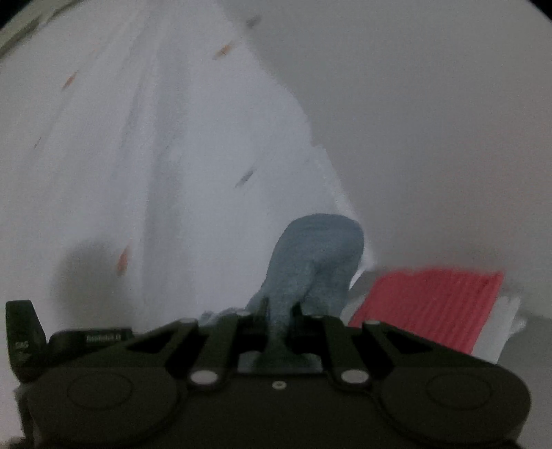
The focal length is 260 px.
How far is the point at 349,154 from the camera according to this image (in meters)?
0.611

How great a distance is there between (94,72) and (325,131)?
65.2cm

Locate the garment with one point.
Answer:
[317,256]

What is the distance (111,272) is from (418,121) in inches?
27.09

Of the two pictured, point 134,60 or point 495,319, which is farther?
point 134,60

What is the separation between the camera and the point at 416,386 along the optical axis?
4.8cm

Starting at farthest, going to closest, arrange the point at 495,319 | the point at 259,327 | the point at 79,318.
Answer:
the point at 79,318 → the point at 495,319 → the point at 259,327

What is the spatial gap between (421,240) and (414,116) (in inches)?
11.47

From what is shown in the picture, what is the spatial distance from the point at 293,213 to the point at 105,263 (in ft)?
1.469

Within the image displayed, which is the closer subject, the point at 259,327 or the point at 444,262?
the point at 259,327

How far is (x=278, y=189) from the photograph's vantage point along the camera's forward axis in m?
0.607

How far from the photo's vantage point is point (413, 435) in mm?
34

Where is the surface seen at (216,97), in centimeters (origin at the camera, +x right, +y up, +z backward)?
(-15.9, 34.7, -54.6)

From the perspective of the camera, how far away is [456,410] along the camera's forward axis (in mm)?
36

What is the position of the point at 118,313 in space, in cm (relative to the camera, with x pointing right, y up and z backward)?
(-33.9, -15.3, -44.3)

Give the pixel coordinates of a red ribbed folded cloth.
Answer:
[428, 304]

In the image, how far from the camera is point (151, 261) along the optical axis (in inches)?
18.65

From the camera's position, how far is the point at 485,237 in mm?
386

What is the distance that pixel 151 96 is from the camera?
1.583 feet
